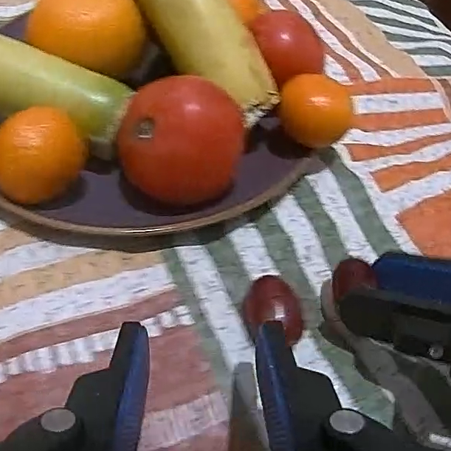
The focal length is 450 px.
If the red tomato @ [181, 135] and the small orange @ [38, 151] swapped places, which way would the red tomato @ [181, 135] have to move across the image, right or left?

left

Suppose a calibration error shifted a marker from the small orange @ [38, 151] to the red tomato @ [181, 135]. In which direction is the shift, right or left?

right

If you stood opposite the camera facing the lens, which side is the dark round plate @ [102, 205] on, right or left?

right

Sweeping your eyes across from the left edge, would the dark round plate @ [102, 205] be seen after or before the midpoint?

before

